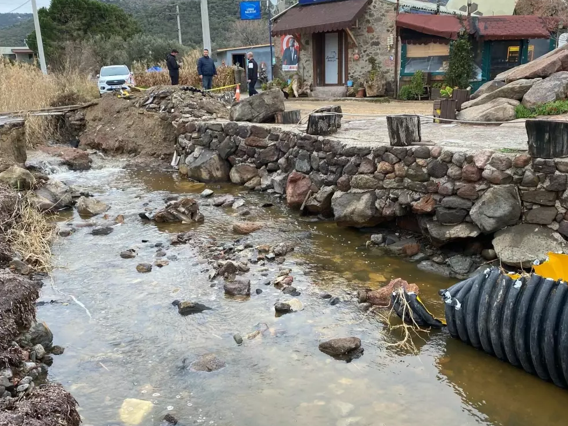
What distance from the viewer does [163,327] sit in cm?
492

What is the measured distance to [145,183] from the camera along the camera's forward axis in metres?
10.8

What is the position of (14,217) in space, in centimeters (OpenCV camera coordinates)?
(-369, 6, 708)

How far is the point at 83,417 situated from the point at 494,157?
5008 millimetres

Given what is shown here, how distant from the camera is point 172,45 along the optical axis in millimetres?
33852

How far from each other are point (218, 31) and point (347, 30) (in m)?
35.0

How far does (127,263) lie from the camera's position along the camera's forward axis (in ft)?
21.2

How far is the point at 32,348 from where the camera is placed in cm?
432

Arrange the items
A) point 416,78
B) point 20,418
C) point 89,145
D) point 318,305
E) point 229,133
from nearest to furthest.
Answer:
1. point 20,418
2. point 318,305
3. point 229,133
4. point 89,145
5. point 416,78

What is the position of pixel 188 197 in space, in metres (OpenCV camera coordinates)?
(-1.61, -0.25, 8.78)

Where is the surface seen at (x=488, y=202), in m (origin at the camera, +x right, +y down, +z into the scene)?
(2.34, -0.12, 6.03)

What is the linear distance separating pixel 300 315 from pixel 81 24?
3685 cm

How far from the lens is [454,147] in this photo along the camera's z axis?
267 inches

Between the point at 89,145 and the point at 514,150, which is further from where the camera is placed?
the point at 89,145

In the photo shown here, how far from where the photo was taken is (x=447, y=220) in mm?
6436

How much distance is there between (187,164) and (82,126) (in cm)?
479

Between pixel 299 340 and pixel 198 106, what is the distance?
9.36m

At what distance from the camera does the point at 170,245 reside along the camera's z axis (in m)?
7.11

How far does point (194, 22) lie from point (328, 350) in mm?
55260

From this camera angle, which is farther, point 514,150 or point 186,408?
point 514,150

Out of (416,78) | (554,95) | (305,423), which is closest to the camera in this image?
(305,423)

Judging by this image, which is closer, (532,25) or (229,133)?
(229,133)

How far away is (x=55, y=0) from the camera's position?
119ft
